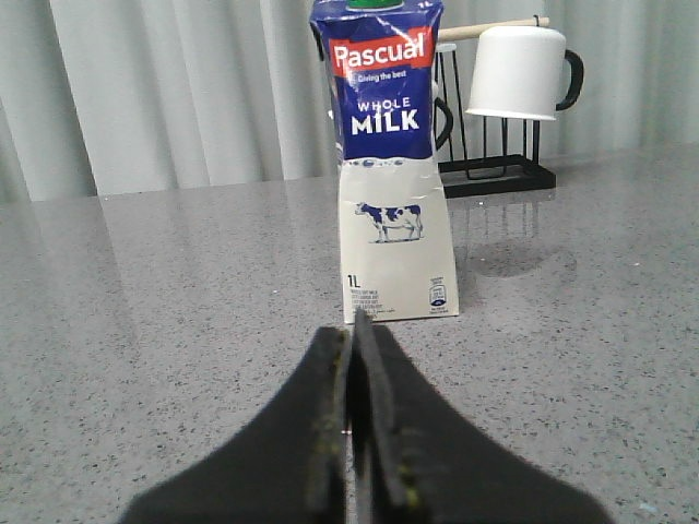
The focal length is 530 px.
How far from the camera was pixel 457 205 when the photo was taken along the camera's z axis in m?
0.577

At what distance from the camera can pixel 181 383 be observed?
306 mm

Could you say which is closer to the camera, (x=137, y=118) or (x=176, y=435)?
(x=176, y=435)

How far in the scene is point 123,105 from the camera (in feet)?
2.492

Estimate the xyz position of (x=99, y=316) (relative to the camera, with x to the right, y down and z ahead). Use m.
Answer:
(-0.189, 0.059, 0.406)

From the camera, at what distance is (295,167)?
790 mm

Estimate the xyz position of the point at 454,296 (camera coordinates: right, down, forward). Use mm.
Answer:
(66, 37, 340)

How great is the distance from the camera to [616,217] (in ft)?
1.620

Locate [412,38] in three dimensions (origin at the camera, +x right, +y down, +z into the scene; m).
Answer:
(0.032, -0.104, 0.282)

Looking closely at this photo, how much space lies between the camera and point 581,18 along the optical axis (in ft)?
2.337

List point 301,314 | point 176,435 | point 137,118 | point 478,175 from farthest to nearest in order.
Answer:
point 137,118, point 478,175, point 301,314, point 176,435

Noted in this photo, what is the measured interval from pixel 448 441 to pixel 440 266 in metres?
0.266

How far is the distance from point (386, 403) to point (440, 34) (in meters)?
0.585

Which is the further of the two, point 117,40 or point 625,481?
point 117,40

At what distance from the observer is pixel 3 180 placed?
0.817 meters

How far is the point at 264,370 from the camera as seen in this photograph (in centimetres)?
30.9

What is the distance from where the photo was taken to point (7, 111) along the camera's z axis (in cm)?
75.9

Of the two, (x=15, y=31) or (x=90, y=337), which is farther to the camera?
(x=15, y=31)

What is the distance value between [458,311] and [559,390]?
91mm

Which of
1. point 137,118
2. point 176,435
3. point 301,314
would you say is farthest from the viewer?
point 137,118

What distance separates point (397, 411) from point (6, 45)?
855mm

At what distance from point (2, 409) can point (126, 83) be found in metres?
0.558

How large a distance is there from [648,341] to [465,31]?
41.4 centimetres
